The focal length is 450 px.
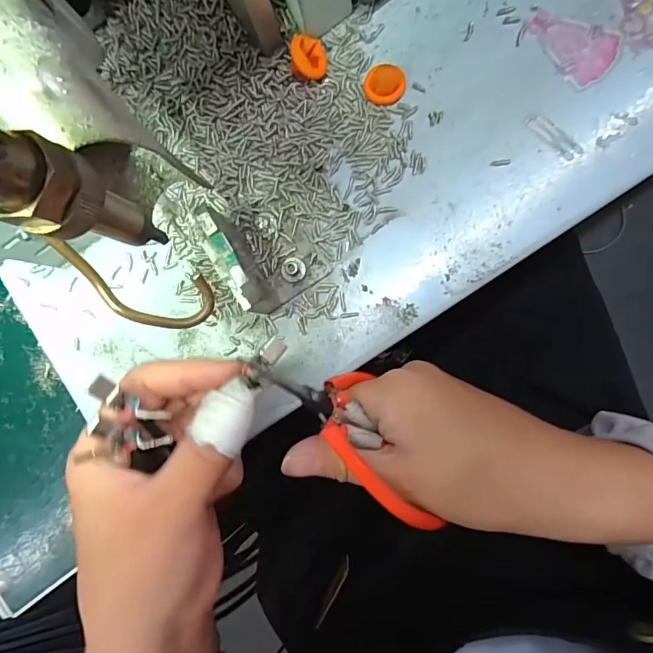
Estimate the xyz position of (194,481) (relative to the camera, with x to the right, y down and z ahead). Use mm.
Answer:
(-48, 56, 161)

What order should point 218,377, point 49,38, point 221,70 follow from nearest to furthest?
1. point 49,38
2. point 218,377
3. point 221,70

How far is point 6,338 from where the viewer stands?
0.264m

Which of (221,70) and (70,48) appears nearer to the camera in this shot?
(70,48)

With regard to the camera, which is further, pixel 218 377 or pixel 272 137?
pixel 272 137

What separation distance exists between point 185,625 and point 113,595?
0.103 ft

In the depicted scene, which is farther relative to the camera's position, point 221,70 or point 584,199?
point 221,70

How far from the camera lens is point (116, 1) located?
0.773ft

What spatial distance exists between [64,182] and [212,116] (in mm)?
163

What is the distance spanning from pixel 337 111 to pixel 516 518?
200mm

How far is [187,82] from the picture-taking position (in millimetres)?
233

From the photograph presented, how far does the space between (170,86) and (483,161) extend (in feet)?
0.544

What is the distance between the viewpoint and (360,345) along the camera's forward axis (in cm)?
22.3

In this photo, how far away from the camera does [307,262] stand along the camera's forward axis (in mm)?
224

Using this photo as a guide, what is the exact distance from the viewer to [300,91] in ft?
0.741

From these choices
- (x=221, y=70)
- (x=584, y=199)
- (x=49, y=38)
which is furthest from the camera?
(x=221, y=70)

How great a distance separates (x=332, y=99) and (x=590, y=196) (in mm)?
133

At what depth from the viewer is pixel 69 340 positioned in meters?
0.242

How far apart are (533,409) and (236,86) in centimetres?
35.1

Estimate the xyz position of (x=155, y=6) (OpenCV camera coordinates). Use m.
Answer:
(-0.090, -0.168, 0.235)

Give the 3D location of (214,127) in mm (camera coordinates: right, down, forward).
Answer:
(-58, -103, 231)

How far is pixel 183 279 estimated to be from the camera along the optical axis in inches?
9.26

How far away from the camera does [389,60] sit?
0.224 m
